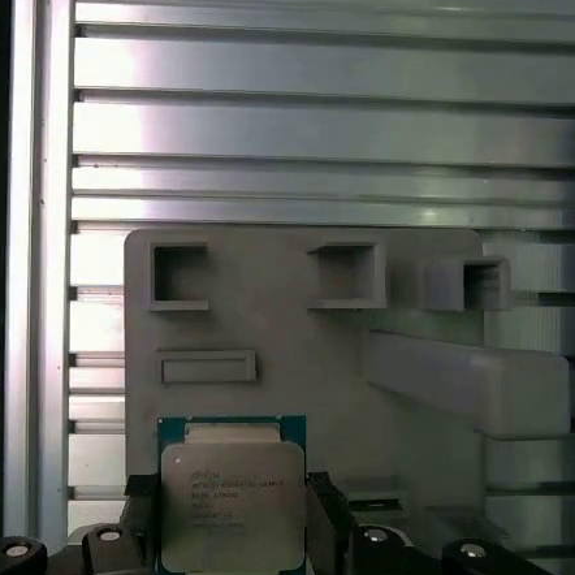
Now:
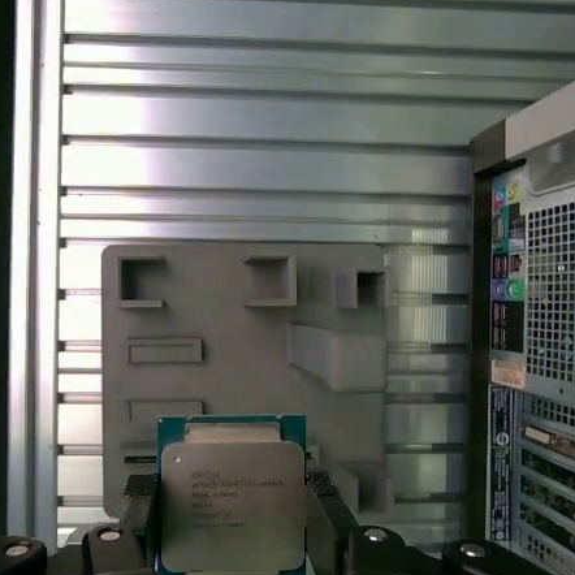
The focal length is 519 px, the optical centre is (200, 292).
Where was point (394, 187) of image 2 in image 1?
[495, 158]
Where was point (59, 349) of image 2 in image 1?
[69, 363]
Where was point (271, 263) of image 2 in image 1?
[344, 253]
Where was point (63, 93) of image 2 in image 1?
[74, 35]
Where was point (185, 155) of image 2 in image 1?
[227, 116]
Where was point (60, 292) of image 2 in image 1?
[71, 289]
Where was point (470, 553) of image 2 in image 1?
on the gripper
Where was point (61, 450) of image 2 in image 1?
[73, 494]
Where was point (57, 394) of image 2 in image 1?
[68, 422]
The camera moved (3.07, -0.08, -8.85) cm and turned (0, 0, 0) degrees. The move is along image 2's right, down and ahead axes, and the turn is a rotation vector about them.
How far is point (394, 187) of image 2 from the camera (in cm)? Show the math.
Same point in image 1: (495, 158)
Lens distortion: small
With the camera's turn undone = (495, 158) rotated by (0, 0, 0) degrees = (495, 158)
Disparity in x = 495 - 394 = 101 px
Pixels from centre = 495 - 200 = 295 px
Depth = (focal length * move right - pixels from centre * move ahead) / disparity = (519 * 3.07 - 295 * (-8.85)) / 101 = (1593.33 - (-2610.75)) / 101 = 4204.08 / 101 = 41.6 cm
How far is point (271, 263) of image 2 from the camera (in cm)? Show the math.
Same point in image 1: (344, 253)
Lens distortion: small
With the camera's turn undone = (344, 253) rotated by (0, 0, 0) degrees = (344, 253)
Disparity in x = 344 - 271 = 73 px
Pixels from centre = 344 - 200 = 144 px
Depth = (focal length * move right - pixels from centre * move ahead) / disparity = (519 * 3.07 - 144 * (-8.85)) / 73 = (1593.33 - (-1274.4)) / 73 = 2867.73 / 73 = 39.3 cm
